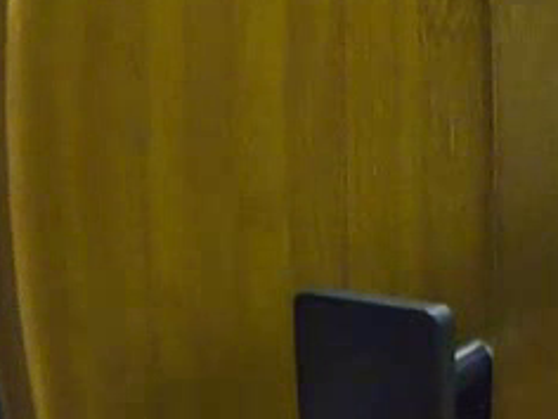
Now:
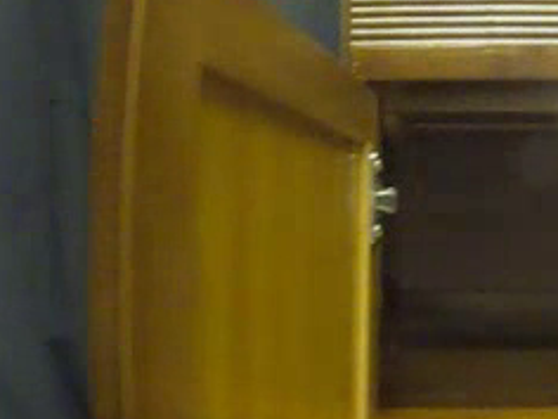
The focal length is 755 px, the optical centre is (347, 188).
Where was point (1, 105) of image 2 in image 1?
out of view
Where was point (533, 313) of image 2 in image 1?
hidden
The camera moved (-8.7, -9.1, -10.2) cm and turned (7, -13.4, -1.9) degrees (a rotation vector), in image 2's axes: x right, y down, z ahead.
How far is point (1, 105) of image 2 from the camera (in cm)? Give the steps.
In image 1: out of view, so can't triangulate
Depth ≈ 98.6 cm
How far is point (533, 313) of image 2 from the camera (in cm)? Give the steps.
In image 1: hidden, so can't triangulate
Depth ≈ 77.4 cm
